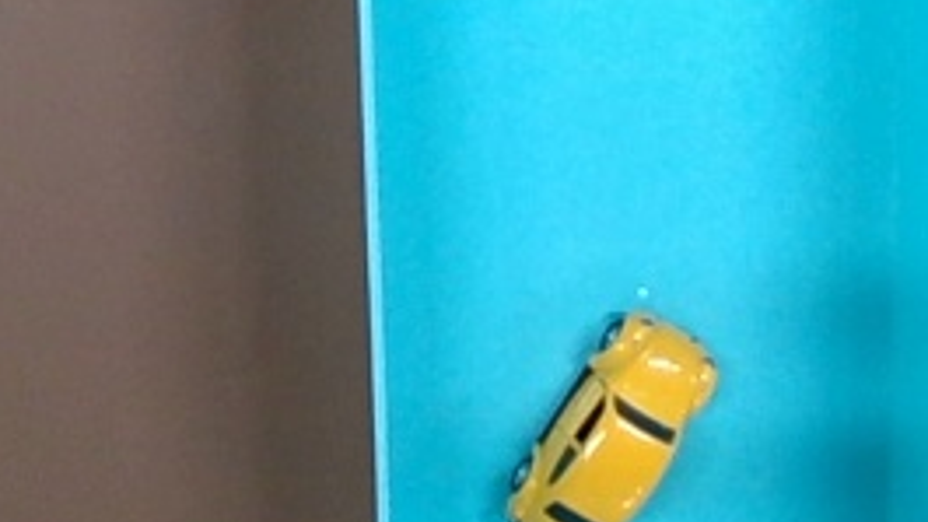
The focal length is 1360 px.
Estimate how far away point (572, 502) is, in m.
0.550
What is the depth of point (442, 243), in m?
0.563
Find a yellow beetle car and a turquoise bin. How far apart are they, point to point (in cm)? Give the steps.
Yellow beetle car: at (597, 464), depth ≈ 54.5 cm
Turquoise bin: at (754, 113), depth ≈ 56.1 cm
Difference across the image ≈ 15.8 cm
Depth difference = 56.1 - 54.5 = 1.6 cm
Distance = sqrt(difference across the image^2 + depth difference^2) = sqrt(15.8^2 + 1.6^2) = 15.9 cm
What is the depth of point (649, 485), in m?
0.546
